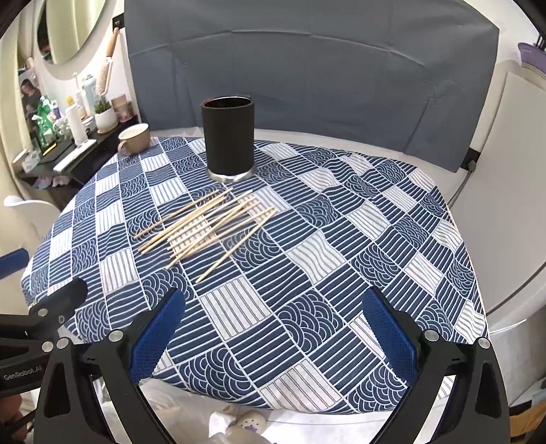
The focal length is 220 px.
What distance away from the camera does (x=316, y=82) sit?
1.670 ft

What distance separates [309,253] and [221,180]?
0.250 m

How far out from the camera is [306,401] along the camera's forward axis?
0.196 m

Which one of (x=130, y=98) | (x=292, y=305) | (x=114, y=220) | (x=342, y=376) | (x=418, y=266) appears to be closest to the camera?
(x=342, y=376)

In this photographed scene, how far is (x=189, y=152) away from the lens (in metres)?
0.553

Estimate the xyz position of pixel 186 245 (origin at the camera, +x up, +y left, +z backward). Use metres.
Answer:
(-0.038, 0.142, -0.340)

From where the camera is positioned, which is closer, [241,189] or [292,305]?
[292,305]

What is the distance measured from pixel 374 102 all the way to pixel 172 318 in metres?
0.665

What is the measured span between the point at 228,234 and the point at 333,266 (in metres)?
0.181

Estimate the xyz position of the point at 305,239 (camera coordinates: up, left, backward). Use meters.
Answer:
(-0.029, -0.055, -0.363)

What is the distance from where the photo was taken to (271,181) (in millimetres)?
469

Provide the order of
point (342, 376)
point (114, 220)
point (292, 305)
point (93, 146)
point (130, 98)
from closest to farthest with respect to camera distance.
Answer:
point (342, 376), point (292, 305), point (114, 220), point (93, 146), point (130, 98)

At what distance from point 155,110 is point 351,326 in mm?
823

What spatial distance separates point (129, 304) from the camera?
0.263 metres

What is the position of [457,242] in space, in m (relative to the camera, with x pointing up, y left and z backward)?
(-0.043, -0.417, -0.365)

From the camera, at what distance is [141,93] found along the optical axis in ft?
1.861

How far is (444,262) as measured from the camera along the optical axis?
33.7 centimetres

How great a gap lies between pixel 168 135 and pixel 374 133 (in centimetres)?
69.4

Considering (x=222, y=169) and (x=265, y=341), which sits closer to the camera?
(x=265, y=341)

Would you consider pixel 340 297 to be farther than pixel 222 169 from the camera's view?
No

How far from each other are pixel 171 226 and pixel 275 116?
44.4 centimetres

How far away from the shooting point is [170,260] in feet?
1.058

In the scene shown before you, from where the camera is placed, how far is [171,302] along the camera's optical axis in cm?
9.3
